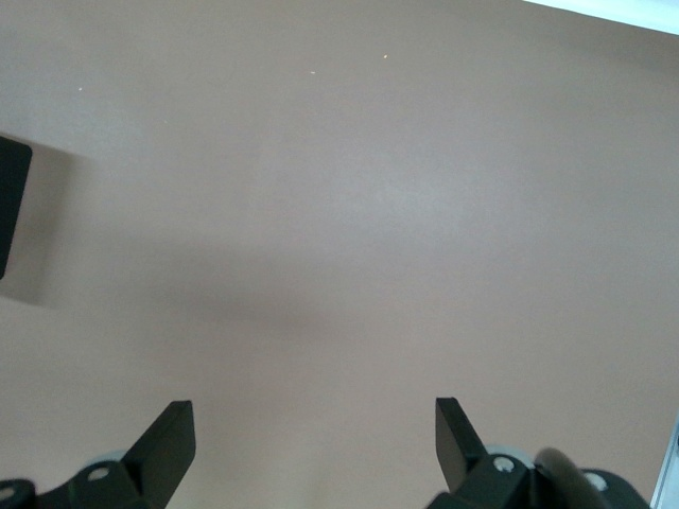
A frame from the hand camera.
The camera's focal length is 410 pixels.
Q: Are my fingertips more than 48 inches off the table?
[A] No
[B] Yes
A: A
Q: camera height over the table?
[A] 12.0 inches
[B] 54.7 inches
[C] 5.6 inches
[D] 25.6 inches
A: D
